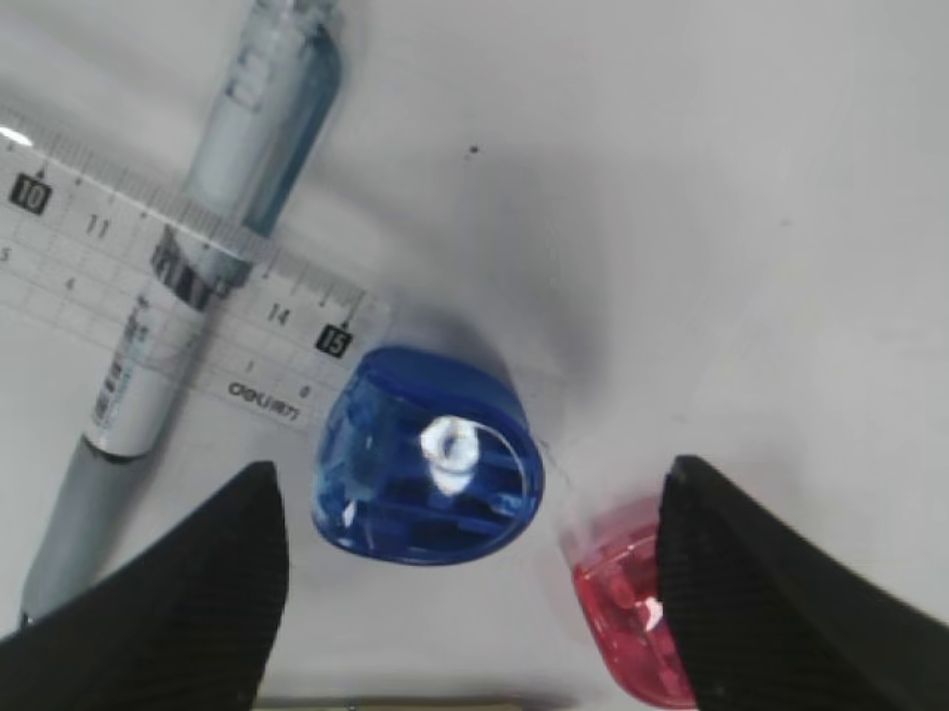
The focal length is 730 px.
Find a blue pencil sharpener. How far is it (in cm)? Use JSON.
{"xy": [430, 470], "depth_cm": 13.0}
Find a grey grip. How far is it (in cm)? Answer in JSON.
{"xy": [97, 492], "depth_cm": 13.1}
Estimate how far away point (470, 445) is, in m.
0.128
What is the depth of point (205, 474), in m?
0.142
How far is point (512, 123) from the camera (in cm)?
12.5
